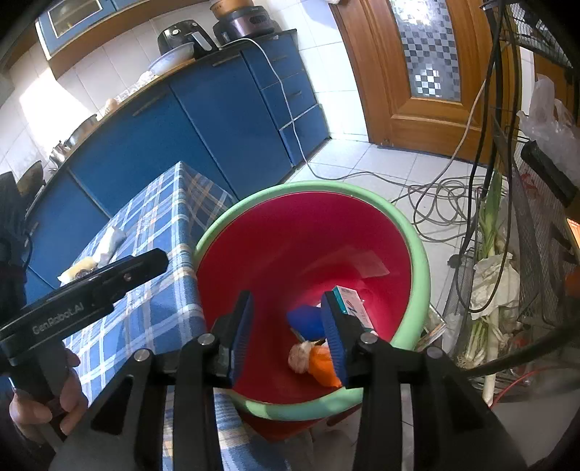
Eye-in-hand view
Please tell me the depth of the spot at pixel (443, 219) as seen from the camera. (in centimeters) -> It's about 72.4 centimeters away.
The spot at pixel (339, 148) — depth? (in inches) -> 49.9 inches from the camera.
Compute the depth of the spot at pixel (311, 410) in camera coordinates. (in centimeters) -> About 10.5 centimeters.
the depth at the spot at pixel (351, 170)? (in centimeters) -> About 110.3 centimeters.
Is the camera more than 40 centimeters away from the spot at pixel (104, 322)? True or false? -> False
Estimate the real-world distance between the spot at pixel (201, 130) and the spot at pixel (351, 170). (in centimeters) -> Straight line: 76.3 centimeters.
